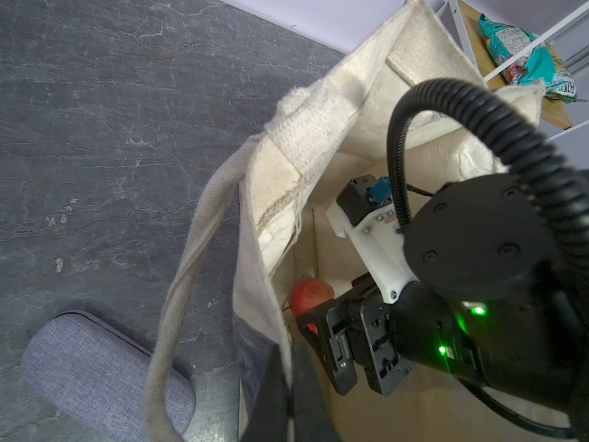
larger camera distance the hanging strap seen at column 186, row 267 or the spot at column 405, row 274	spot at column 405, row 274
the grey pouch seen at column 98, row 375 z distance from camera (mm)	218
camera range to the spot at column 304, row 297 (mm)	310
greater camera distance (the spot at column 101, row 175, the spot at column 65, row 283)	spot at column 101, row 175
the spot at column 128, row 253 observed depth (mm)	281
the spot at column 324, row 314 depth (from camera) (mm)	186
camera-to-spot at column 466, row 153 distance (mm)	226
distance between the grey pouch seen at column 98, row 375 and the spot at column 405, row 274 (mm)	275
